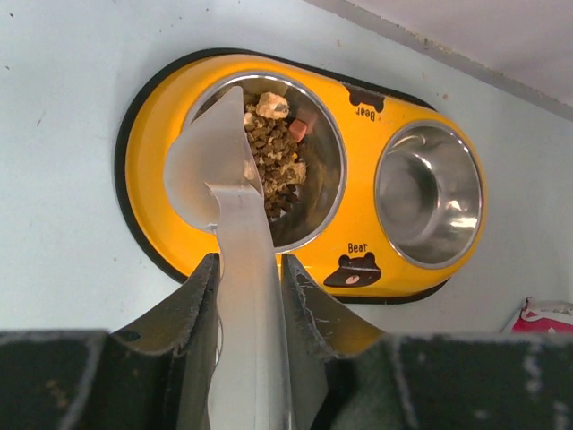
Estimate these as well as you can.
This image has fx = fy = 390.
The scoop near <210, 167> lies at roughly 17.5 centimetres from the camera.
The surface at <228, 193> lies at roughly 16.6 centimetres from the camera.
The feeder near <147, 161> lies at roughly 27.6 centimetres from the camera.
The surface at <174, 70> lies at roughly 30.3 centimetres from the camera.
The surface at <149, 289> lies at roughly 29.2 centimetres from the camera.
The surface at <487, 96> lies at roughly 48.0 centimetres from the camera.
